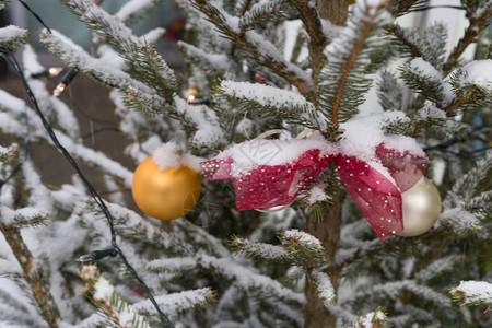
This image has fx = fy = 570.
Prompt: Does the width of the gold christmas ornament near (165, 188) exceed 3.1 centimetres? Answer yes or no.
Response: yes

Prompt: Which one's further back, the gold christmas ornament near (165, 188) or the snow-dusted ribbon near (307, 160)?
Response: gold christmas ornament

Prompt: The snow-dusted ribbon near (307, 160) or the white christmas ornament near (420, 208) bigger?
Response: snow-dusted ribbon

